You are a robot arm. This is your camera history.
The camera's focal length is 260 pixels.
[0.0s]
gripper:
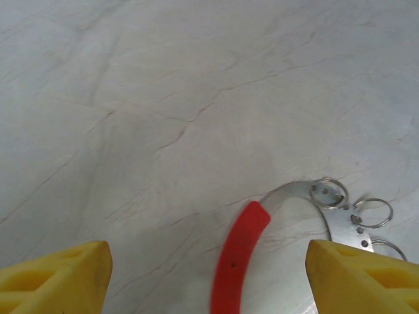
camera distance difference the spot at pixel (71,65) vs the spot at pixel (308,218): 1.3 in
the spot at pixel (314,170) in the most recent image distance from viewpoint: 6.9 in
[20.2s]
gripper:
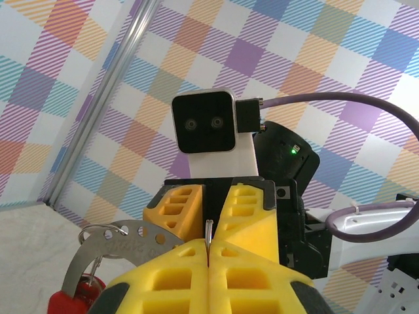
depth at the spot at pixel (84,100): 29.9 in
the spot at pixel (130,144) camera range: 31.4 in
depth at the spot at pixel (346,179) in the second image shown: 26.9 in
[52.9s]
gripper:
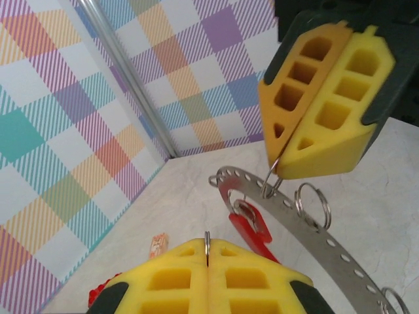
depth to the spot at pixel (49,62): 24.9 in
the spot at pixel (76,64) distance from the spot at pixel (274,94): 29.0 in
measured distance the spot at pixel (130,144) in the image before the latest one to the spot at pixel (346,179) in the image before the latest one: 24.8 in
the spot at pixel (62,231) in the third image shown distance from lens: 23.1 in
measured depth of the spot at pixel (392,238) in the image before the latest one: 11.5 in
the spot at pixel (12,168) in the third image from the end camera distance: 6.8 in
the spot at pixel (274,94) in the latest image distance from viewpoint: 4.3 in
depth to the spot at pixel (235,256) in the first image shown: 6.2 in
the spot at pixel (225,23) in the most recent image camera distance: 25.8 in
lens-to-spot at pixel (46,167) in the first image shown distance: 6.8 in
